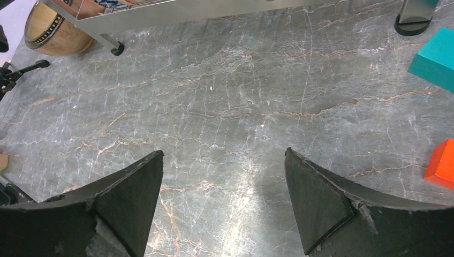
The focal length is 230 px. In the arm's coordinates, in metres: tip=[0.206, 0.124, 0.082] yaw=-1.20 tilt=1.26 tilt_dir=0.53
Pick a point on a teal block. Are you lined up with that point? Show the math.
Teal block: pixel (432, 63)
Going straight down, the gripper lands at: (260, 171)
Offset right in the picture ≈ 0.135 m
Offset up in the picture ≈ 0.060 m
Picture right, in the arm's axes = (cos(yaw), sin(yaw)) = (cos(-1.20), sin(-1.20)) = (0.362, -0.932)
Picture up, in the arm's axes = (-sin(yaw), cos(yaw)) = (0.932, 0.362)
Move = offset right · picture right + offset up · picture up = 0.135 · (0.362, -0.932) + 0.060 · (0.932, 0.362) = (0.105, -0.104) m
New position = tip + move = (0.206, 0.124) + (0.105, -0.104) = (0.311, 0.020) m
Distance to move = √(0.105² + (-0.104)²) = 0.148 m
Lined up (within 0.02 m)? 0.148 ≥ 0.02, so no
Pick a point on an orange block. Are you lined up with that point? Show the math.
Orange block: pixel (439, 175)
Going straight down, the gripper lands at: (260, 171)
Offset right in the picture ≈ 0.120 m
Offset up in the picture ≈ -0.015 m
Picture right, in the arm's axes = (cos(yaw), sin(yaw)) = (cos(-1.20), sin(-1.20)) = (0.362, -0.932)
Picture up, in the arm's axes = (-sin(yaw), cos(yaw)) = (0.932, 0.362)
Move = offset right · picture right + offset up · picture up = 0.120 · (0.362, -0.932) + (-0.015) · (0.932, 0.362) = (0.029, -0.117) m
New position = tip + move = (0.206, 0.124) + (0.029, -0.117) = (0.235, 0.007) m
Distance to move = √(0.029² + (-0.117)²) = 0.121 m
Lined up (within 0.02 m)? 0.121 ≥ 0.02, so no
